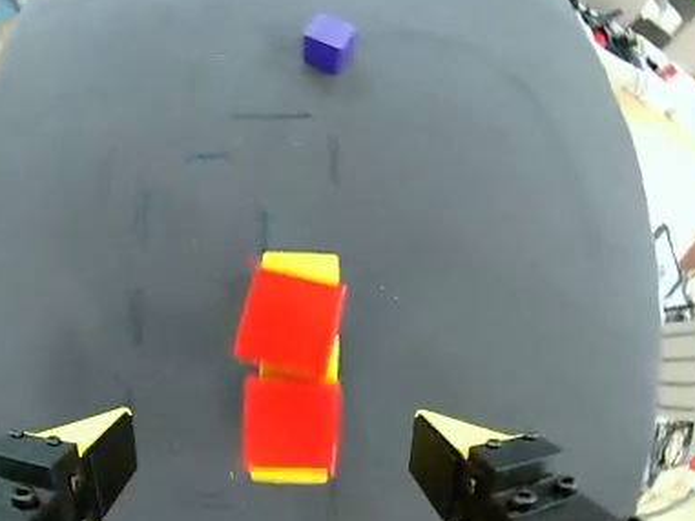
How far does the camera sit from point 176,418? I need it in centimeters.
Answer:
Estimated at 20.6 centimeters.
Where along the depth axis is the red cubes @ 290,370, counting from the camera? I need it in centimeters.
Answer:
Roughly 11.2 centimeters from the viewpoint.
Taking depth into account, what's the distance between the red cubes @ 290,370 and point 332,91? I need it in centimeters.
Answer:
22.6 centimeters
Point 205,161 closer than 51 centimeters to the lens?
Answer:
Yes.
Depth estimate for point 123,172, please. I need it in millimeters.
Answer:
Its depth is about 233 millimeters.
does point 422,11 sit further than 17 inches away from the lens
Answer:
No.
